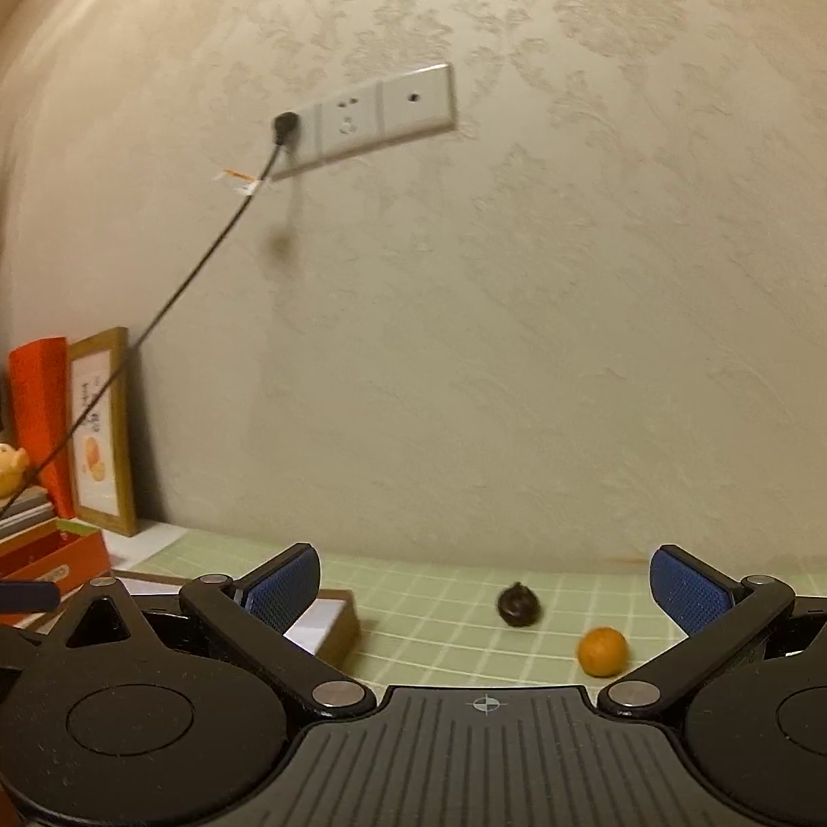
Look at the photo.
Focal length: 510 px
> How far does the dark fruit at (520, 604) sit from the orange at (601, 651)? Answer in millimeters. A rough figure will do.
107 mm
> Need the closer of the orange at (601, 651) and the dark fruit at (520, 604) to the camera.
The orange
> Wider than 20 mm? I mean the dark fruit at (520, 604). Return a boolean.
True
